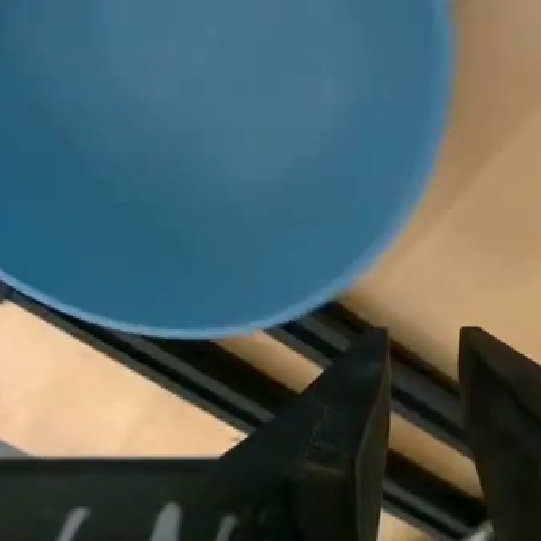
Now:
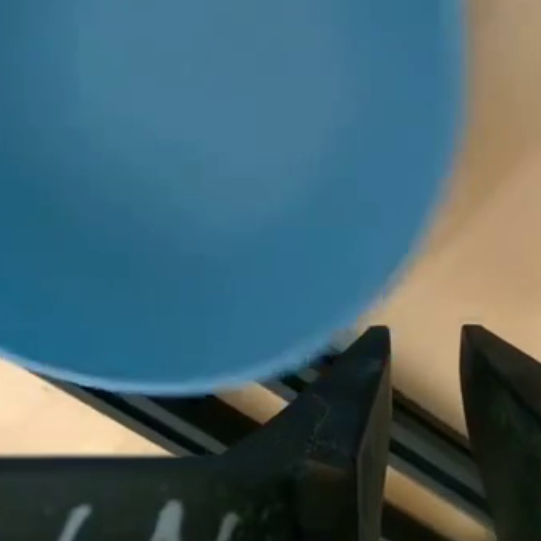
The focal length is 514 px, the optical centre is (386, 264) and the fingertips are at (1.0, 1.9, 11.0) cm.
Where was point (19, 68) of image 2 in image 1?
[54, 56]
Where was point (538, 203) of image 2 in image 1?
[523, 168]
